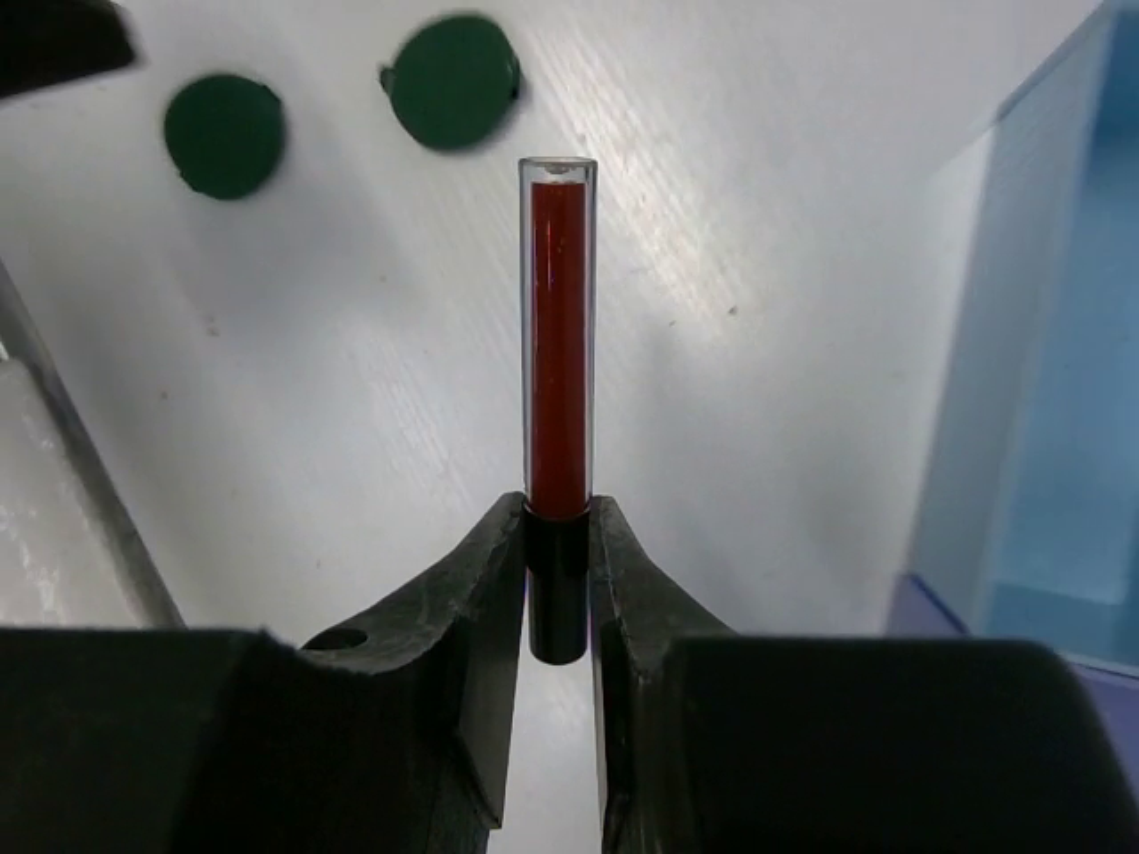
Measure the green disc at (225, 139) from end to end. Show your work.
True size ~ 5.0 cm
Edge pixels: (225, 75), (225, 198)
Size in pixels = 198 - 75 = 123 px
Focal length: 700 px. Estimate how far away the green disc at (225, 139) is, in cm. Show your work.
Distance from the camera = focal length * true size / size in pixels = 700 * 5.0 / 123 = 28.5 cm
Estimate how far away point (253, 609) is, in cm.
30.9
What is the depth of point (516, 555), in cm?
11.9
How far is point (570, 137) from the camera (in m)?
0.27
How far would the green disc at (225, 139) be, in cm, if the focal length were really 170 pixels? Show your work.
Distance from the camera = focal length * true size / size in pixels = 170 * 5.0 / 123 = 6.9 cm
